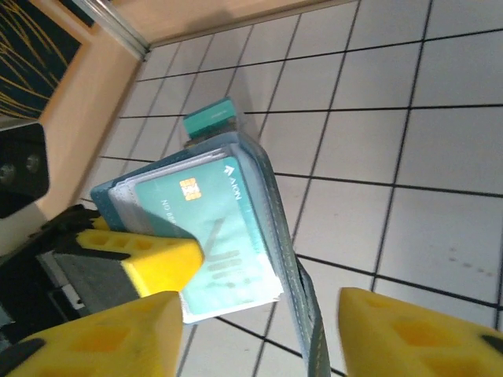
Would lining up on the teal credit card at x=228, y=227 mean heading right? Reply YES or NO.
=> NO
Tell me how much farther the gripper must advance to line up with the teal credit card at x=228, y=227. (Unit: cm) Digits only.
=> 6.6
